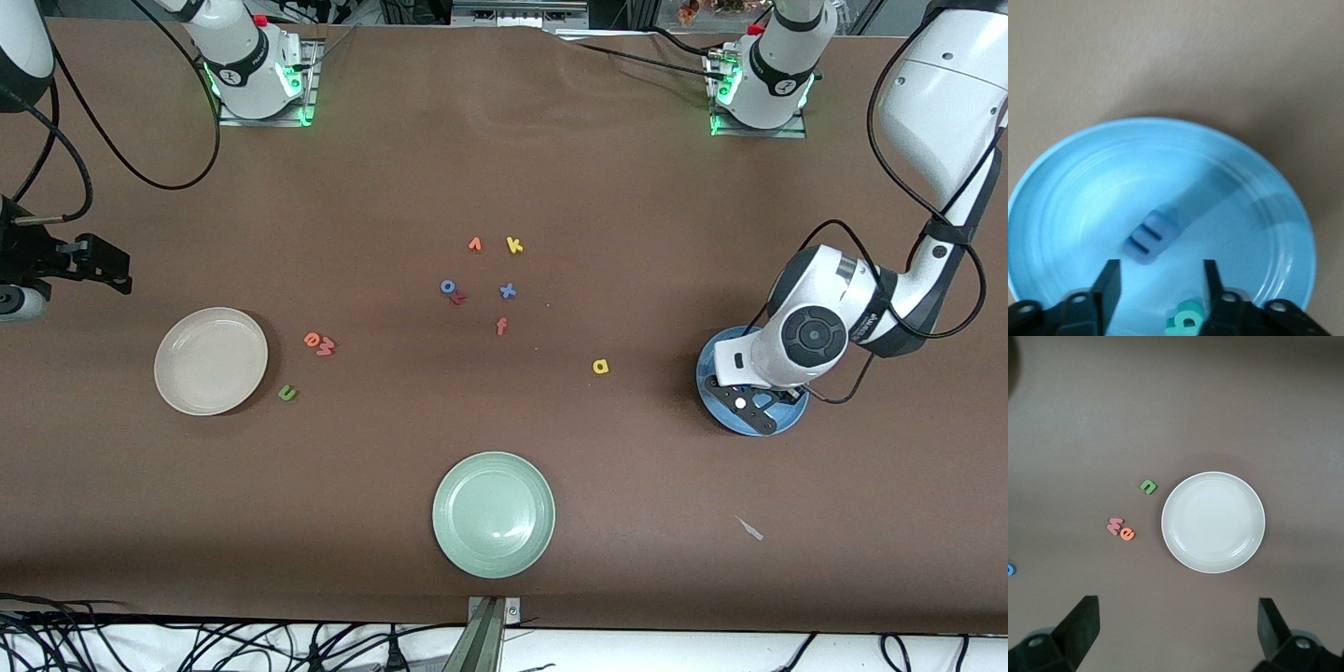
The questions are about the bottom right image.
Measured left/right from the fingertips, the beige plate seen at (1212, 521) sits 4cm right.
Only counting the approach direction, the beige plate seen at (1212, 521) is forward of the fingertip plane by 37cm.
